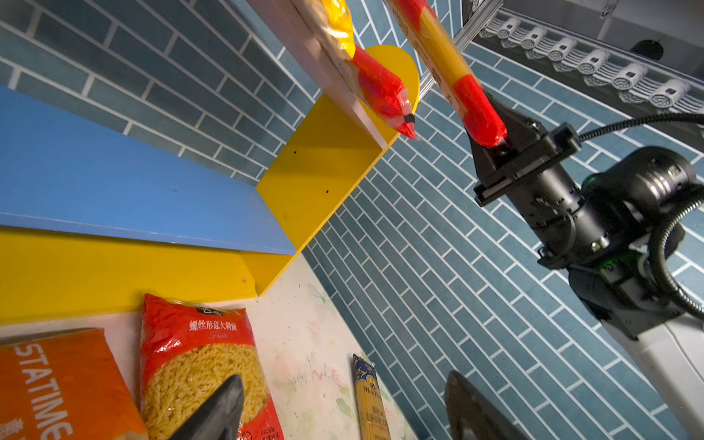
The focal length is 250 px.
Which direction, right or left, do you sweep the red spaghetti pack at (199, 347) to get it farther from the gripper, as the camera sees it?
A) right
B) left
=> B) left
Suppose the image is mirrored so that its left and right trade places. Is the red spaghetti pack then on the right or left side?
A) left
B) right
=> B) right
